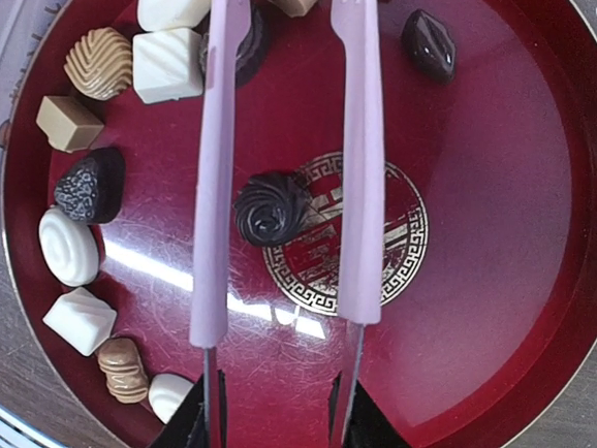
> Would the part of the red plate located at (488,328) be in the half of this photo touching the neighbouring image if the neighbour went on the left?
No.
> Of the left or right border of the picture, which does the red plate located at (488,328) sit away from?
Left.
